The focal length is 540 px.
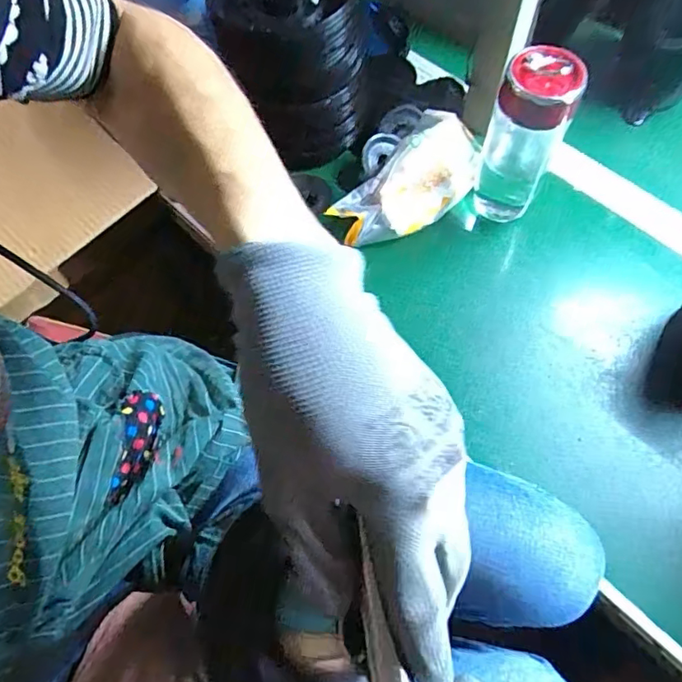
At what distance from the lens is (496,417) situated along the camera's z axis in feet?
1.704

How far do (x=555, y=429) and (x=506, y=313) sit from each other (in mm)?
124

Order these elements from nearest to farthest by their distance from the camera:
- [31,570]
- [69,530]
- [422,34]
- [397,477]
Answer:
1. [397,477]
2. [31,570]
3. [69,530]
4. [422,34]

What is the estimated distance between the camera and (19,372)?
0.342 meters

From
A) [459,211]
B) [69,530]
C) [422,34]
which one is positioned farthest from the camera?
[422,34]

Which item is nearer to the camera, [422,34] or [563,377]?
[563,377]

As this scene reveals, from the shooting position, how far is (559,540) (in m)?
0.362

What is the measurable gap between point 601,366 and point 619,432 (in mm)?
66

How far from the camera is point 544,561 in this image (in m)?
0.359

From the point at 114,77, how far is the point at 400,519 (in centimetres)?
24.3

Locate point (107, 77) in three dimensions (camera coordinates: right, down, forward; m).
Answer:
(-0.115, -0.130, 0.267)

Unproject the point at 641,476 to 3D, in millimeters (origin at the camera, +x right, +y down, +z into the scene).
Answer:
(271, 122, 489)

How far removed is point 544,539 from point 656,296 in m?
0.336

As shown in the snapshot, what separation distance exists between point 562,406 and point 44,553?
441 mm

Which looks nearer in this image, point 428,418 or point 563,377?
point 428,418

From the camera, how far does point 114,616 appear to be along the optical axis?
406mm

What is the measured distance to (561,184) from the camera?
2.077ft

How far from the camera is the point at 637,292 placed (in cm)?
57.1

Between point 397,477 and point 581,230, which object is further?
point 581,230

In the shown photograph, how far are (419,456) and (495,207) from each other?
0.484 meters

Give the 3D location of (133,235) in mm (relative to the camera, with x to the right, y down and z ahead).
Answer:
(-250, -126, 650)

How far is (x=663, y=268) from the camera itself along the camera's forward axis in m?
0.600

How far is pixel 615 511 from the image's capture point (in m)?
0.478
